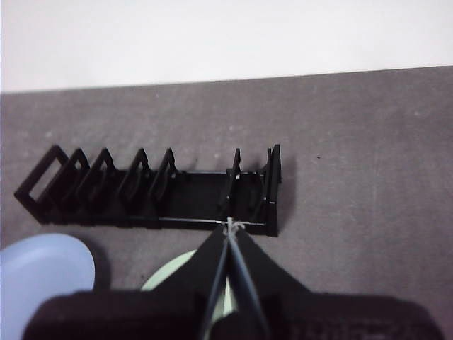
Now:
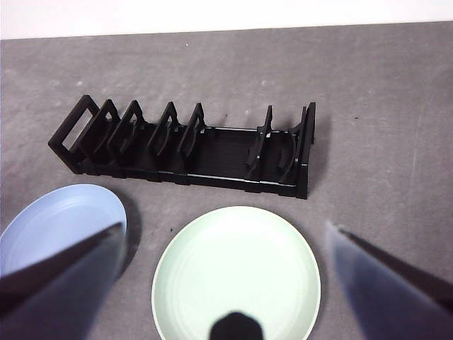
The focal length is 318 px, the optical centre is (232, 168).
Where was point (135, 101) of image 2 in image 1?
[105, 149]
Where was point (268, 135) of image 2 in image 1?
[237, 176]
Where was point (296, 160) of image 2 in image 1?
[264, 198]
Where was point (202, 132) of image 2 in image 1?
[173, 176]
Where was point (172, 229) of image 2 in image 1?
[143, 276]
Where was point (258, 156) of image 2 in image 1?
[228, 196]
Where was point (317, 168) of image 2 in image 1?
[285, 206]
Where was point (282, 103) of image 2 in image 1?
[249, 146]
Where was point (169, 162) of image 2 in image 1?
[140, 207]
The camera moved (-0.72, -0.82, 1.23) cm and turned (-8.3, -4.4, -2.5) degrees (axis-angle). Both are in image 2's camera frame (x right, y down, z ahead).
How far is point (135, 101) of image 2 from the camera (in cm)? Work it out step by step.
In image 1: (105, 149)
Lens distortion: small
Without the rotation = (105, 149) rotated by (8.3, 4.4, 2.5) degrees = (132, 98)
Disparity in x = 132 - 135 = -3 px, too small to triangulate
Depth by eye ~ 54.5 cm
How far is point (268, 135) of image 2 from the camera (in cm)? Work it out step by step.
In image 1: (237, 176)
Lens distortion: small
Without the rotation = (237, 176) rotated by (8.3, 4.4, 2.5) degrees = (262, 130)
Disparity in x = 262 - 268 = -6 px, too small to triangulate
Depth by eye ~ 51.5 cm
